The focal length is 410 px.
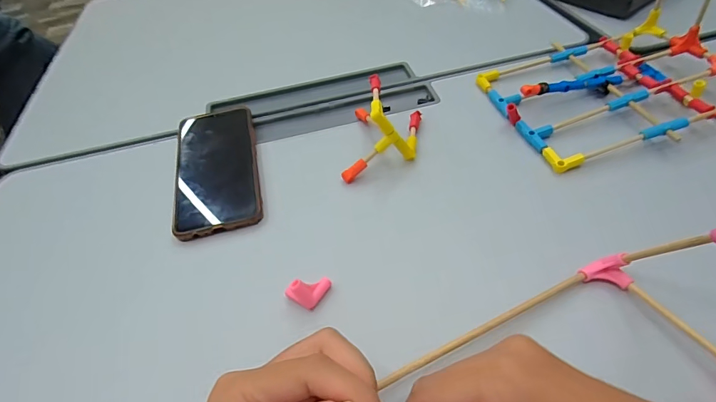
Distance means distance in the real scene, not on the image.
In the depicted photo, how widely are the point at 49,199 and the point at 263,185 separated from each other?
0.741ft

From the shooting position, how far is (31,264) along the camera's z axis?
1.263 ft

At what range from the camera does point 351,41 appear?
2.166ft

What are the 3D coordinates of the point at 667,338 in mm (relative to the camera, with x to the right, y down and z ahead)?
(197, 88, 260)

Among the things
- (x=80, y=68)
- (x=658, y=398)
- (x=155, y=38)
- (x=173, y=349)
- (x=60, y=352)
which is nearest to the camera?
(x=658, y=398)

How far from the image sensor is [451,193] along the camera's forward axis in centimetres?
35.9

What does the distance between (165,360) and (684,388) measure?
0.50m

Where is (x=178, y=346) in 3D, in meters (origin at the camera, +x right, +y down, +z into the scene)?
(-0.221, 0.180, 0.504)

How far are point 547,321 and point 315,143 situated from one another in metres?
0.26

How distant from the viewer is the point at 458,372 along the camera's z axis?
196 mm

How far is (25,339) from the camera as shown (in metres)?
0.38

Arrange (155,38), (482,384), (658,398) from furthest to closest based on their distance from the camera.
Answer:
1. (155,38)
2. (658,398)
3. (482,384)

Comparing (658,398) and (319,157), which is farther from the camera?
(319,157)

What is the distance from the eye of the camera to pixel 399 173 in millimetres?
378

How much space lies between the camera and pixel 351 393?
0.17m

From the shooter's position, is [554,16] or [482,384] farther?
[554,16]

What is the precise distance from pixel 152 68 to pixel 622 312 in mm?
646

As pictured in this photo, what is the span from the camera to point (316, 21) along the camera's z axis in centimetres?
66.9

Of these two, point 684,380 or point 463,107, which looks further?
point 463,107

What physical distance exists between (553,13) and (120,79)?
60.3cm

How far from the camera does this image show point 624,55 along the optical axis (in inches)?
17.43

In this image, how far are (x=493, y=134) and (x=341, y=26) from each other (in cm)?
36.9

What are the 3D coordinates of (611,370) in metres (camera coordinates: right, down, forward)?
(0.155, 0.104, 0.250)
